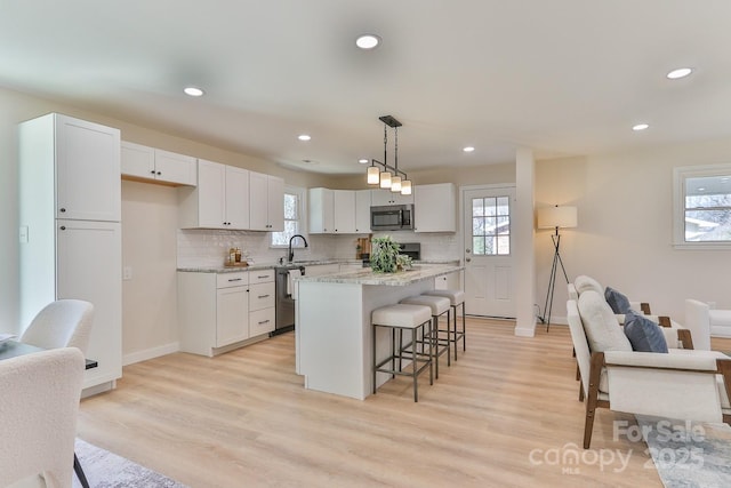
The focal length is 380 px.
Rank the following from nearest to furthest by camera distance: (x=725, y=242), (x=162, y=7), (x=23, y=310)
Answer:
1. (x=162, y=7)
2. (x=23, y=310)
3. (x=725, y=242)

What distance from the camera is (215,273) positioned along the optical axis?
4121mm

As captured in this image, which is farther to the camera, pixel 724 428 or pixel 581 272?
pixel 581 272

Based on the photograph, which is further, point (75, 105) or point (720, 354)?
point (75, 105)

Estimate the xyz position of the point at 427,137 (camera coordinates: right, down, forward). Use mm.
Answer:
(720, -1229, 4441)

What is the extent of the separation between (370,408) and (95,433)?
1781 mm

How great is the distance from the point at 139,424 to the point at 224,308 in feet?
5.63

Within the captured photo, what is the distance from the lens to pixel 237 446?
2.26m

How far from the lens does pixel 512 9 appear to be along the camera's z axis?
2004mm

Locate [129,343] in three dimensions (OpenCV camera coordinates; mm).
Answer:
(-2374, 1000, 3865)

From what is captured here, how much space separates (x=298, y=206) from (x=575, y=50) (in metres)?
4.70

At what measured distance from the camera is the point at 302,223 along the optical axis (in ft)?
21.1

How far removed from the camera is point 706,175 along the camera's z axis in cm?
475

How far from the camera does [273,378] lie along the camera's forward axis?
3420mm

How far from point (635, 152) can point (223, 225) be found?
5387 millimetres

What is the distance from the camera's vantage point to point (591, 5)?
1963mm

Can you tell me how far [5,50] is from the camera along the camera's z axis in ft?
7.91

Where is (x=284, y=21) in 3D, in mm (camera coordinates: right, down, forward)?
(-442, -1222, 2107)

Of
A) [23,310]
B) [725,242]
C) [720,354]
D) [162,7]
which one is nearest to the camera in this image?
[162,7]

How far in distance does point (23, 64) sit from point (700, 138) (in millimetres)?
6655

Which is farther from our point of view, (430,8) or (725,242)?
(725,242)

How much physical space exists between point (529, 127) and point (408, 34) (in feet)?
7.64

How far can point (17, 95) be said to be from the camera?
3.07m
